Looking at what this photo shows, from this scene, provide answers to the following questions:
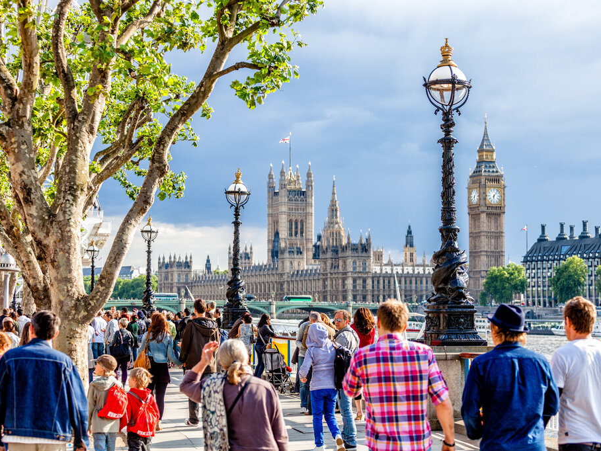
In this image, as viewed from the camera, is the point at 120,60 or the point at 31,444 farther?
the point at 120,60

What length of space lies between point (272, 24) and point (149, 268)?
1679cm

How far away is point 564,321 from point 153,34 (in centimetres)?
664

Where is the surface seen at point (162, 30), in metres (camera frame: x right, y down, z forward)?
(-1.77, -2.50, 10.77)

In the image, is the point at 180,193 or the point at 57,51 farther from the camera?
the point at 180,193

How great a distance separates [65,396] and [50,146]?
11.7 m

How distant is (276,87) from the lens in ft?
34.0

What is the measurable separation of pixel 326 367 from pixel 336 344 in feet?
0.94

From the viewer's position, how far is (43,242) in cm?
933

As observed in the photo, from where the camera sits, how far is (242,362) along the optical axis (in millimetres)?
4973

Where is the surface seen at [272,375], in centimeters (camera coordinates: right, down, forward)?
(-46, 242, 1346)

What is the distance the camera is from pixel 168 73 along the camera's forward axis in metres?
9.69

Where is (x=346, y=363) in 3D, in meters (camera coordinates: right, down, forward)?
(0.45, 1.34, 8.15)

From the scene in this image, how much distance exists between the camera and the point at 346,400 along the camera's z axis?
823 centimetres

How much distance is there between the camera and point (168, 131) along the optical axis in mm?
9926

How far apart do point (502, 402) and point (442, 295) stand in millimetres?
4583

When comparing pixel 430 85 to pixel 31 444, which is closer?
pixel 31 444

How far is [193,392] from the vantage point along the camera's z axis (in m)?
5.25

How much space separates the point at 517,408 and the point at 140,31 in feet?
32.0

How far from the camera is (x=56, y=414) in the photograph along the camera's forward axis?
5.22 meters

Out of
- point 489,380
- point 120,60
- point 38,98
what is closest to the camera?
point 489,380

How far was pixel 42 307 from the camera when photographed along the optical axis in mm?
10893

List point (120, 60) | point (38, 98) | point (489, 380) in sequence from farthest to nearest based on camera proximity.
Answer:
1. point (38, 98)
2. point (120, 60)
3. point (489, 380)
